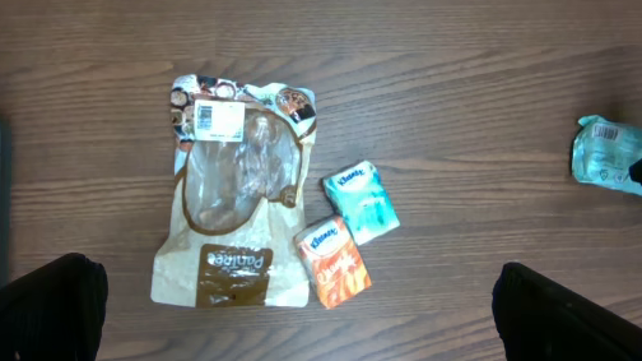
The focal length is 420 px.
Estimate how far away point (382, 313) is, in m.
0.428
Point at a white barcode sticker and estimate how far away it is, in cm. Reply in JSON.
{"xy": [218, 114], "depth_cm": 41.0}
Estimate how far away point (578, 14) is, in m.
0.493
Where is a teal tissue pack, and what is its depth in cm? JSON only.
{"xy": [354, 189], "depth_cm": 41.2}
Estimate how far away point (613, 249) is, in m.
0.456
